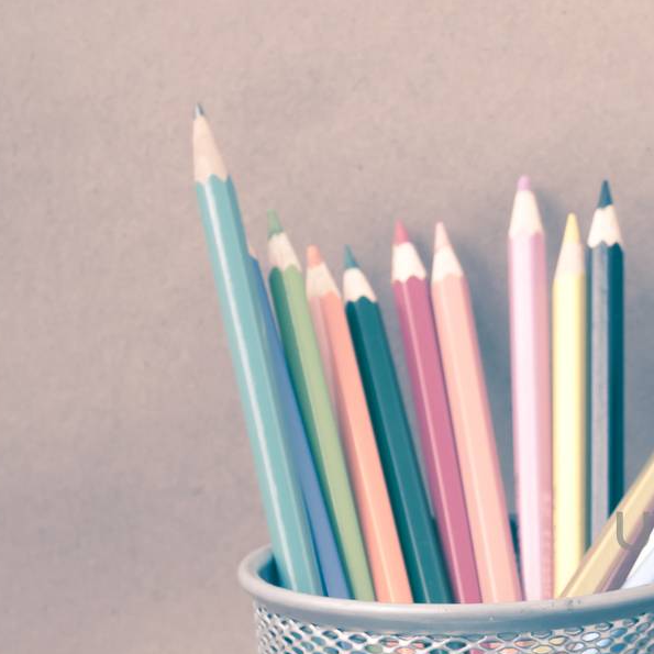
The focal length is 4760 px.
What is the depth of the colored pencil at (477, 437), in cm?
85.0
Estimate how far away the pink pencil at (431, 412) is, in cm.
85.4
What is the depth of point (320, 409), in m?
0.840
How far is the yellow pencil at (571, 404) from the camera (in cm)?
85.1
